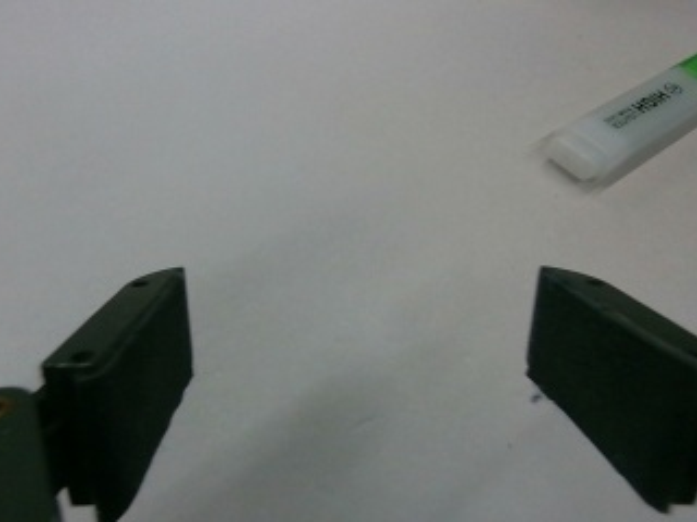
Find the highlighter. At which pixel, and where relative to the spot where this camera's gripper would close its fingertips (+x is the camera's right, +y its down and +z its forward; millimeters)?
[656, 109], offset (121, -68, 85)

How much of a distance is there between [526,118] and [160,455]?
0.646 ft

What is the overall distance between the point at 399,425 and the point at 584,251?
3.73 inches

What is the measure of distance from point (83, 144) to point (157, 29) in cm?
9.0

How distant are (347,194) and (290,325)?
0.060 metres

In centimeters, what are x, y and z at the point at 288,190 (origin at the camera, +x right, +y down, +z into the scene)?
(-2.4, -2.8, 18.4)

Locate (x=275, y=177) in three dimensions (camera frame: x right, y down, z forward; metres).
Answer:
(-0.029, -0.034, 0.188)

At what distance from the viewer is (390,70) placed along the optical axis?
231 mm

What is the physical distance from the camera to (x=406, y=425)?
0.135m

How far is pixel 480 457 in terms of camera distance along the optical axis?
0.131m

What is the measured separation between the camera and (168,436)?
0.129m

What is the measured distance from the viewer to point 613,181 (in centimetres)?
19.5

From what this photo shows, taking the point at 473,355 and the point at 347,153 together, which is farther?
the point at 347,153

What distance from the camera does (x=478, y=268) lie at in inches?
6.58

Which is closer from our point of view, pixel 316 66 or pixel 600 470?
pixel 600 470

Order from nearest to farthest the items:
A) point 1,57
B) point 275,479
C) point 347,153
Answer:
point 275,479
point 347,153
point 1,57

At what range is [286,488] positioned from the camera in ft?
0.404

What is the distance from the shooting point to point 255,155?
19.4cm
